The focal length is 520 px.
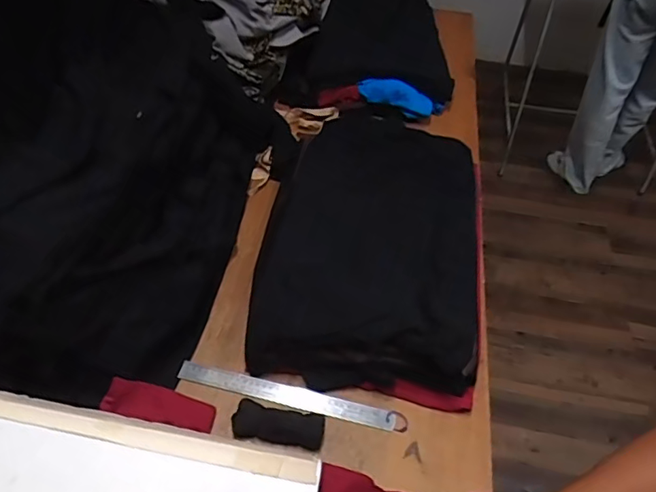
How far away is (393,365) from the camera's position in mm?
758

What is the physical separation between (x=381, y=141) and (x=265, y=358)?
0.483 m

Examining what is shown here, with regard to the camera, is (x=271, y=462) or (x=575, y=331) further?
(x=575, y=331)

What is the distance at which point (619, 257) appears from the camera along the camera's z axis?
2.061m

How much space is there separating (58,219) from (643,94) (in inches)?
84.62

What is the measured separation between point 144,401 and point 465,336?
1.539ft

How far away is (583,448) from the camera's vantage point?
1.531 m

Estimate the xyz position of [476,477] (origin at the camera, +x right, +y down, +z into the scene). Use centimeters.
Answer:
(20.3, 31.6, 71.1)

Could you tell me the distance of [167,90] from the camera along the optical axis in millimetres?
792

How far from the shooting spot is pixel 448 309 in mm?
890

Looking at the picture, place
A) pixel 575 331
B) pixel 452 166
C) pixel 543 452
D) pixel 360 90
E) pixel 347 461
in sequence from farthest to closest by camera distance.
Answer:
pixel 575 331
pixel 543 452
pixel 360 90
pixel 452 166
pixel 347 461

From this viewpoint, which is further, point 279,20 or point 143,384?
point 279,20

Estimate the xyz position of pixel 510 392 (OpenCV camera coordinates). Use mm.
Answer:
(568, 458, 1625)

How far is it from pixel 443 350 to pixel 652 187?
2.023m

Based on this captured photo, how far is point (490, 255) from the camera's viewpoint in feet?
6.436

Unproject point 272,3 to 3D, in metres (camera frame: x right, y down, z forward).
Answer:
(-0.122, -0.534, 1.146)

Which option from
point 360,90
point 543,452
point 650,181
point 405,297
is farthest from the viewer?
point 650,181

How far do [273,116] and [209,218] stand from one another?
325mm

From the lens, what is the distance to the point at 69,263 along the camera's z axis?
0.634 m

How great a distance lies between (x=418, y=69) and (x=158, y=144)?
0.612 meters

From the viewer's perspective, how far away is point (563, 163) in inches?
88.01

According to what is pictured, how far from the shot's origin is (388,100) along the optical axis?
1.160m

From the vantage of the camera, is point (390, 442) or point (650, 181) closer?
point (390, 442)
